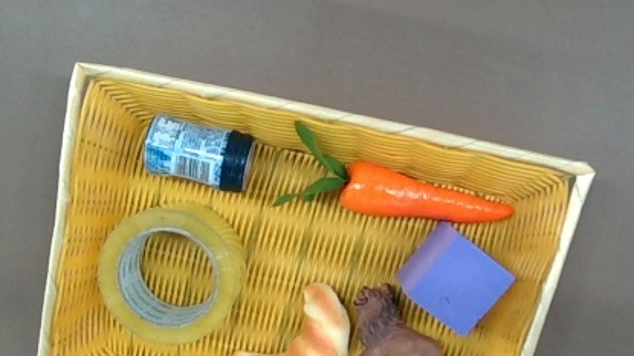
If the tape is to end up where the purple block at (449, 275) is now, must it go right or left in the camera view?
[A] left
[B] right
[B] right
Measuring each object's horizontal distance from the right edge of the image, which is closer, the tape or the purple block at (449, 275)?
[A] the tape
[B] the purple block
[B] the purple block
